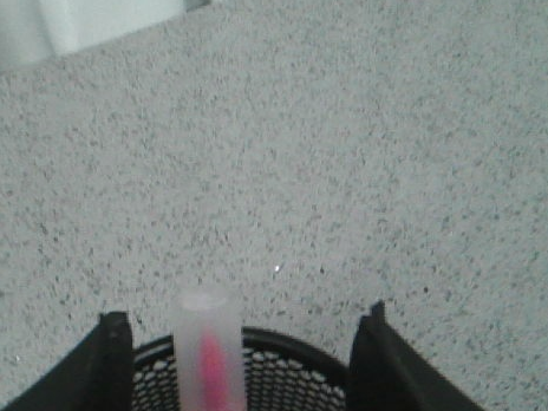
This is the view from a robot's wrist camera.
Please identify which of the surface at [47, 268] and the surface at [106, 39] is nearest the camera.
the surface at [47, 268]

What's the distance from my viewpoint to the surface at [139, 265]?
268 millimetres

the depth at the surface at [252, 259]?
274 millimetres

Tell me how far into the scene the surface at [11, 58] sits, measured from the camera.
354 millimetres

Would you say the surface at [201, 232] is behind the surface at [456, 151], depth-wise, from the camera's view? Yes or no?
no

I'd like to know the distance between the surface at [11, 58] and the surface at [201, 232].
181 millimetres

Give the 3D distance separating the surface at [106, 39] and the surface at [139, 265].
176 millimetres

